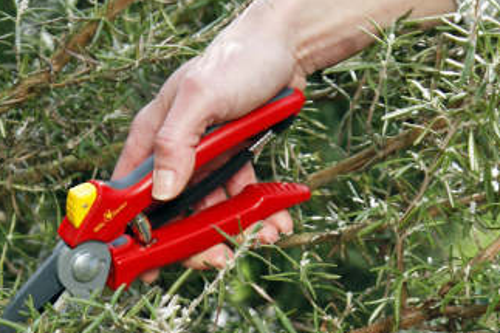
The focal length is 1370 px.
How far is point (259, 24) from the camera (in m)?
0.76
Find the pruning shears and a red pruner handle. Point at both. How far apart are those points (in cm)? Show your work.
Pruning shears: pixel (163, 228), depth ≈ 74.8 cm
Red pruner handle: pixel (138, 185), depth ≈ 72.2 cm
Offset in the image plane ≈ 2.6 cm
Depth offset = 74.8 - 72.2 = 2.6 cm
Distance = √(offset in the image plane² + depth offset²) = √(2.6² + 2.6²) = 3.7 cm
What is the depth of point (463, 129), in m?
0.66
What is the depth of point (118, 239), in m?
0.73
